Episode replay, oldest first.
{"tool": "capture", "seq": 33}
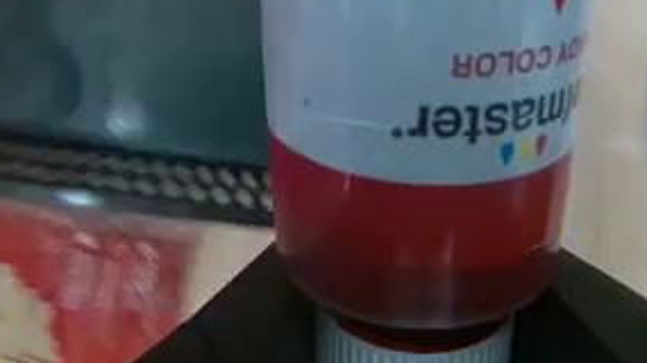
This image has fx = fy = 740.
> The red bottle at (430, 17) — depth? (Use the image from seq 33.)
6.5 centimetres
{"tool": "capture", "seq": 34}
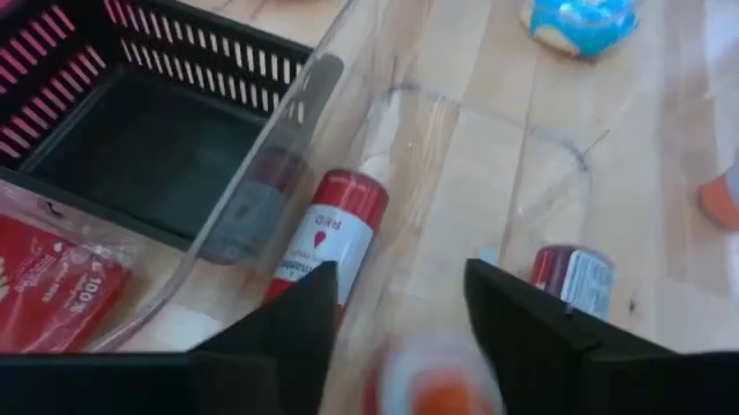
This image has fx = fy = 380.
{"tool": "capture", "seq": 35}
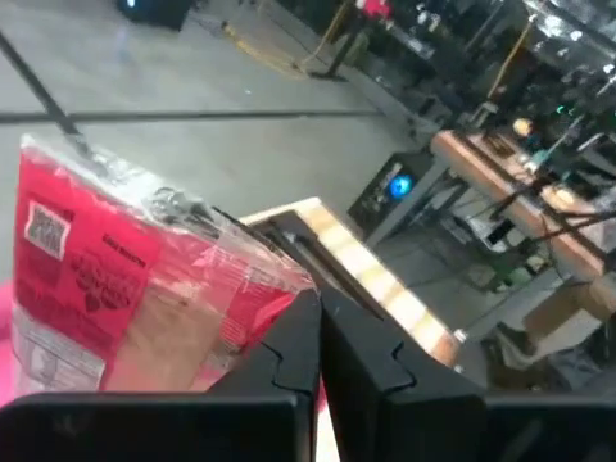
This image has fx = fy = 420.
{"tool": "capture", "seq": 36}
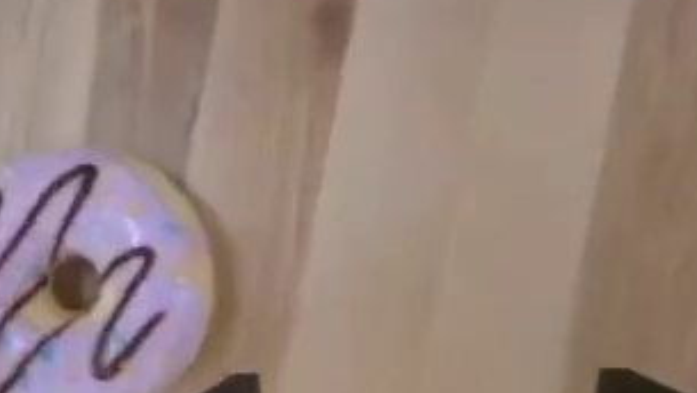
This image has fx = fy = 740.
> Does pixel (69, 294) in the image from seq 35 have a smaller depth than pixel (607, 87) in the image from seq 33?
yes
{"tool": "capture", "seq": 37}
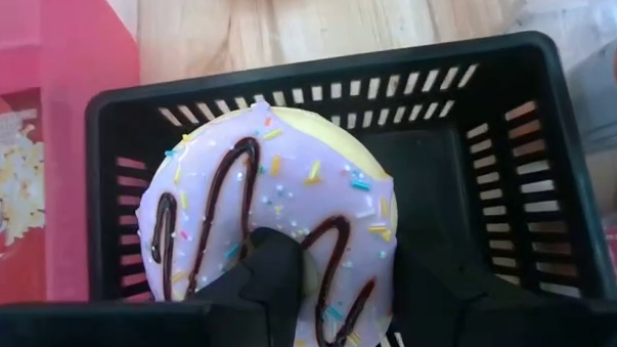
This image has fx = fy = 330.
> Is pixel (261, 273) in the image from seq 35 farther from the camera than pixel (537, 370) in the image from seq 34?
yes
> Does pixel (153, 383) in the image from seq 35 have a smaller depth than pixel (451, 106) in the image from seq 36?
yes
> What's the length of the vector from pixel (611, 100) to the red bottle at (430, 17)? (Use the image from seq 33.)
21.9 centimetres
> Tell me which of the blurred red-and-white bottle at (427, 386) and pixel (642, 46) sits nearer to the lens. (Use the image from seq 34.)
the blurred red-and-white bottle at (427, 386)
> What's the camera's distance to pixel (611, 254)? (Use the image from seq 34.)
22.1 centimetres
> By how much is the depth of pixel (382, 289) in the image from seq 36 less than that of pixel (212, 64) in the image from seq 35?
305.6 centimetres
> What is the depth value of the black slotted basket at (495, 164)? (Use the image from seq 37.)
13.3 centimetres
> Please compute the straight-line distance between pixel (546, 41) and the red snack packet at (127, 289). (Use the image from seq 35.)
465.3 centimetres
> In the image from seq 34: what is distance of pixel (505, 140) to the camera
24.9 centimetres
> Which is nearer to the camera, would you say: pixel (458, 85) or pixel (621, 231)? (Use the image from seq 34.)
pixel (621, 231)
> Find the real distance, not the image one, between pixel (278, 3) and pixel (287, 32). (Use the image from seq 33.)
0.3 centimetres
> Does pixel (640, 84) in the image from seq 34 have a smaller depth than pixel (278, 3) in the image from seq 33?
no
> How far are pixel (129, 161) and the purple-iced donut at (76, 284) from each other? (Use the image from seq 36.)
4.1 centimetres
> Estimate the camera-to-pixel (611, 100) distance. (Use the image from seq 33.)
26.1 centimetres
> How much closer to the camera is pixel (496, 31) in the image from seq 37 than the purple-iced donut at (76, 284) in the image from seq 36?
5.5 centimetres
